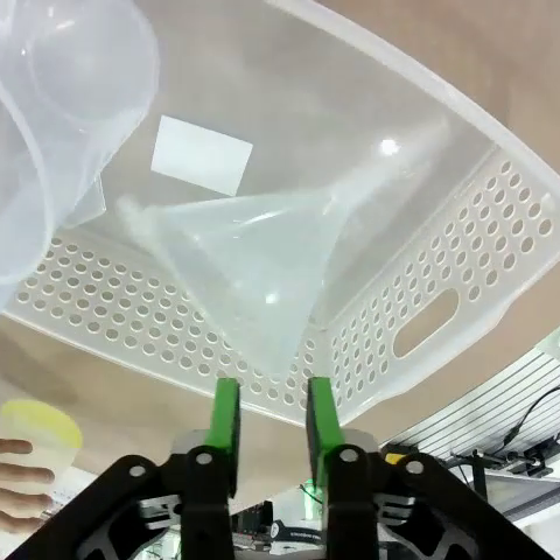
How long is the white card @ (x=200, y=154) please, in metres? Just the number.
0.052
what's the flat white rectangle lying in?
A white basket with holes
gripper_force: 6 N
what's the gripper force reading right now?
The gripper force reads 6 N.
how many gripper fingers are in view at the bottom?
Two
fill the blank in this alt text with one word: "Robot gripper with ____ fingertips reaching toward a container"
Green
